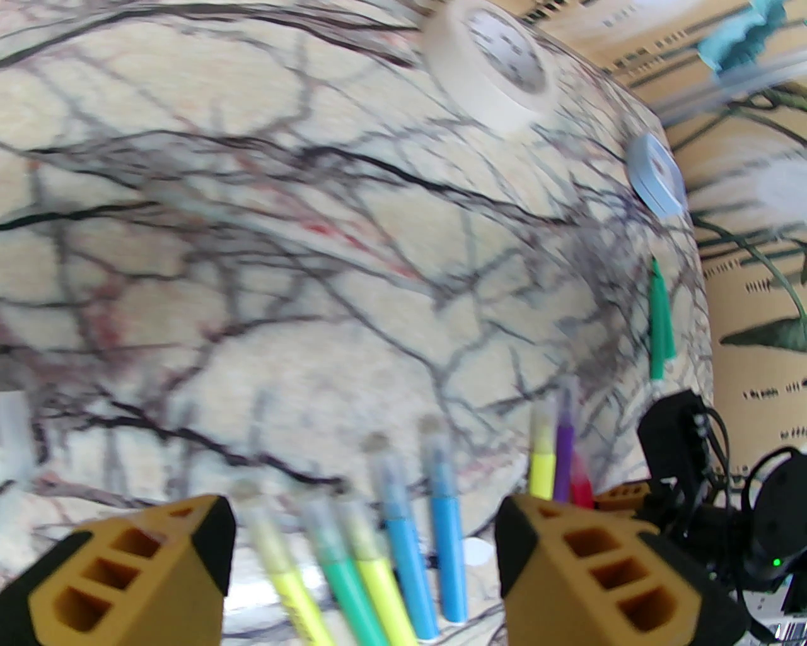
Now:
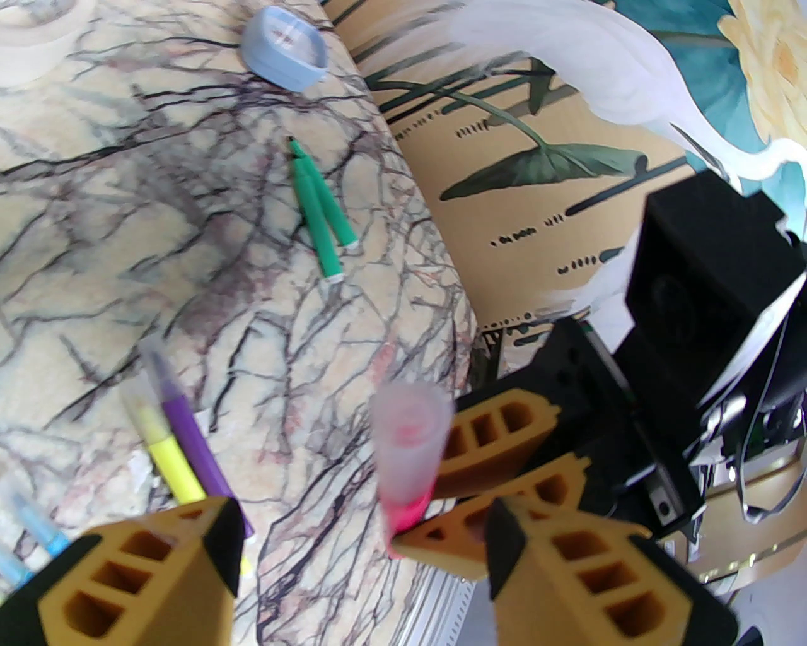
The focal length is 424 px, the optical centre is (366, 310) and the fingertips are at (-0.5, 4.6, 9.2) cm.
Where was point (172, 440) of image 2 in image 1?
[553, 456]
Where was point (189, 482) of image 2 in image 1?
[548, 491]
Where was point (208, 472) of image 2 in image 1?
[559, 491]
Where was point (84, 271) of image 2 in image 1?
[535, 308]
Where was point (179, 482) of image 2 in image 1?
[542, 488]
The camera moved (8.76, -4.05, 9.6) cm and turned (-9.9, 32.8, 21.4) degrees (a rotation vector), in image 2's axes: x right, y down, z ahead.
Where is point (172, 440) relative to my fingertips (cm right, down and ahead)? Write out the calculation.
Match in image 1: (553, 456)
Lens distortion: too large to triangulate
Estimated depth ~ 19.2 cm
Right of the camera ~ -10.0 cm
Down from the camera ~ 6.7 cm
From the fingertips = (right, down, depth) - fingertips = (-10.0, 6.7, 19.2) - (-0.5, 4.6, 9.2) = (-9.5, 2.1, 10.0) cm
Would the fingertips close on that exact spot? no
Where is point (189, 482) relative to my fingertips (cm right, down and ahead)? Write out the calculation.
Match in image 1: (548, 491)
Lens distortion: too large to triangulate
Estimated depth ~ 19.2 cm
Right of the camera ~ -9.2 cm
Down from the camera ~ 9.0 cm
From the fingertips = (right, down, depth) - fingertips = (-9.2, 9.0, 19.2) - (-0.5, 4.6, 9.2) = (-8.7, 4.4, 10.0) cm
Would the fingertips close on that exact spot? no
